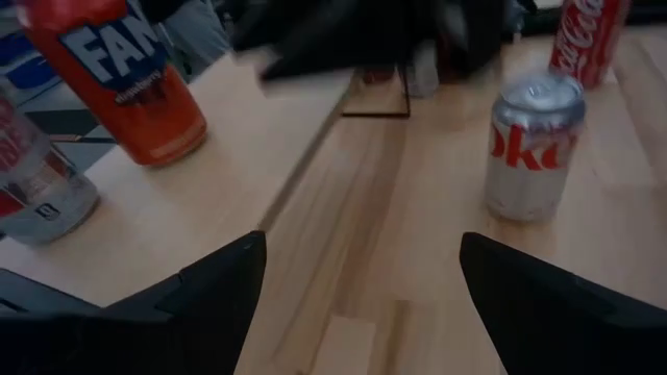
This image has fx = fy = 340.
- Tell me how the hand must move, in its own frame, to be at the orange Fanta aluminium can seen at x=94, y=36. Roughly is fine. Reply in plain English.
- The fingertips will meet the orange Fanta aluminium can seen at x=94, y=36 after a gripper-frame move of 152 millimetres left, 73 millimetres up and 117 millimetres forward.
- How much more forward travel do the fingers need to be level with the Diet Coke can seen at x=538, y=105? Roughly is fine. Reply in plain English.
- Depth-wise, along the approach, the Diet Coke can seen at x=538, y=105 lies in front of the fingers by 154 millimetres.
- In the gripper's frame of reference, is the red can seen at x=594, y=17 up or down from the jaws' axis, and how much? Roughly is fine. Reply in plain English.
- The TCP, moving up or down in the tool frame to center on the red can seen at x=594, y=17, needs to go 110 millimetres up.
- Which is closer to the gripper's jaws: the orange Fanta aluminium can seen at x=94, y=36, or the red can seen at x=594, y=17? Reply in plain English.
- Of the two candidates, the orange Fanta aluminium can seen at x=94, y=36 and the red can seen at x=594, y=17, the one nearest the TCP is the orange Fanta aluminium can.
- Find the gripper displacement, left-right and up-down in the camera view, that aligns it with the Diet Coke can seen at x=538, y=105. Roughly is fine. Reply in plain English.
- The alignment correction needed for the Diet Coke can seen at x=538, y=105 in the gripper's frame is 136 millimetres right and 30 millimetres up.
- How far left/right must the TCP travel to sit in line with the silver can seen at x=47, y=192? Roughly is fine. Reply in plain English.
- The side-to-side move that centers the gripper on the silver can seen at x=47, y=192 is 192 millimetres left.
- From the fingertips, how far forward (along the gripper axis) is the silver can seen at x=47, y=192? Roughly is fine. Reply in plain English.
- Moving straight along its axis, the tool tip reaches the level of the silver can seen at x=47, y=192 after 100 millimetres.
